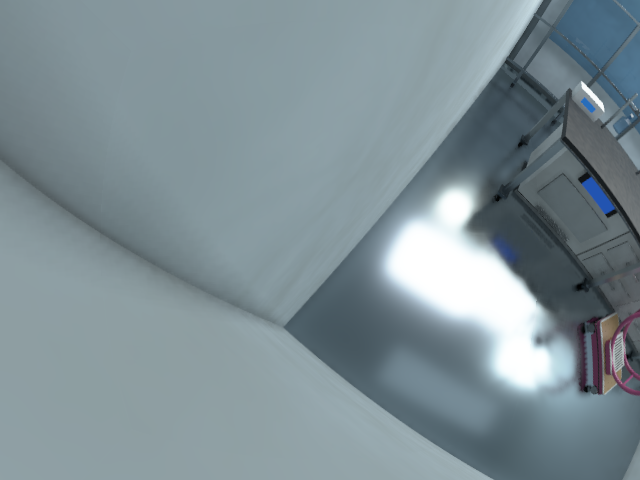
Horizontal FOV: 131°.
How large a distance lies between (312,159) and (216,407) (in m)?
0.224

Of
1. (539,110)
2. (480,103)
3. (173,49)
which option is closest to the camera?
(173,49)

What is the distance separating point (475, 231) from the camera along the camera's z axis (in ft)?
6.668

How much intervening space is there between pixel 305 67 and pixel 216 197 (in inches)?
3.80

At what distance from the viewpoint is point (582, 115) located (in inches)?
60.30

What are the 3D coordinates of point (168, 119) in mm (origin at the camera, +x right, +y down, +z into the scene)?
(-62, -49, 95)

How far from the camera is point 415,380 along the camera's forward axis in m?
1.630

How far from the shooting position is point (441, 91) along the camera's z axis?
53.9 cm

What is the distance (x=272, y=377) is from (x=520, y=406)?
2513mm

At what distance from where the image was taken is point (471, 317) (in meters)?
1.798

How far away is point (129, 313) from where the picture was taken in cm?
7.0

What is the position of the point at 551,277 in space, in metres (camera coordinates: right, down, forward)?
(2.156, 0.349, 1.962)

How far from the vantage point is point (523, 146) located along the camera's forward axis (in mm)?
2465

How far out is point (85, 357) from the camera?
0.118 feet

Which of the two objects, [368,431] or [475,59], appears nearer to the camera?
[368,431]

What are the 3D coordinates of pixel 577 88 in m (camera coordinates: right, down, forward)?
(2.411, -1.419, 1.536)

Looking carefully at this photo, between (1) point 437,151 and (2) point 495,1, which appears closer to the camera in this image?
(2) point 495,1

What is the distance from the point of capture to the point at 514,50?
9.334 ft

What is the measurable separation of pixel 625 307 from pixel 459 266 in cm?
241.5

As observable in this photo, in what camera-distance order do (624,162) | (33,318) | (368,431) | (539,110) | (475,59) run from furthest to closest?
(539,110), (624,162), (475,59), (368,431), (33,318)

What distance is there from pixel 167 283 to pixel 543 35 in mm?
4654

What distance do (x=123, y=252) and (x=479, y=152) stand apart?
289.4 centimetres
